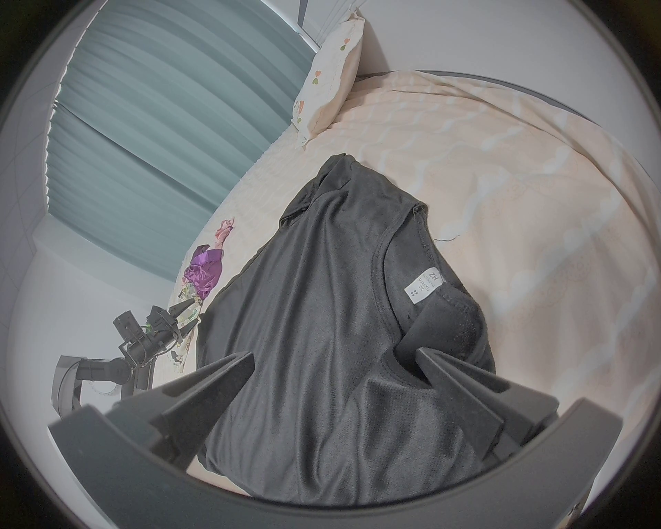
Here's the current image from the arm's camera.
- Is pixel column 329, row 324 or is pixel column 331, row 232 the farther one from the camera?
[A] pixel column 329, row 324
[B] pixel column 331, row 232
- [B] pixel column 331, row 232
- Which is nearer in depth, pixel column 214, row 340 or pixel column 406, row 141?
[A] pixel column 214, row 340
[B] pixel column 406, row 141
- [B] pixel column 406, row 141
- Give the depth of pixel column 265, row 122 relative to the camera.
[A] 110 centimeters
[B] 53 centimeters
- [A] 110 centimeters
